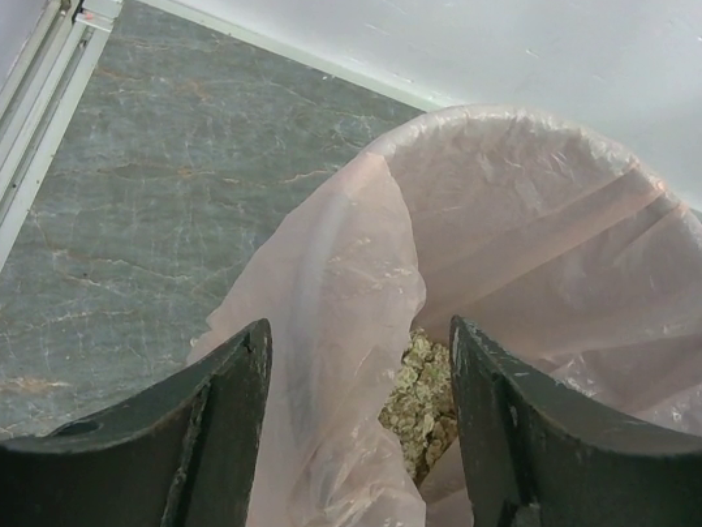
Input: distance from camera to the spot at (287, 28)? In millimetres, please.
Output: 556 mm or so.
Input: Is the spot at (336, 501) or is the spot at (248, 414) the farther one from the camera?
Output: The spot at (336, 501) is further.
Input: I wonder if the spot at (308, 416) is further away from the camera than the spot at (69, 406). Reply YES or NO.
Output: NO
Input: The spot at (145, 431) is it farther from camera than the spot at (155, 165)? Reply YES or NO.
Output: NO
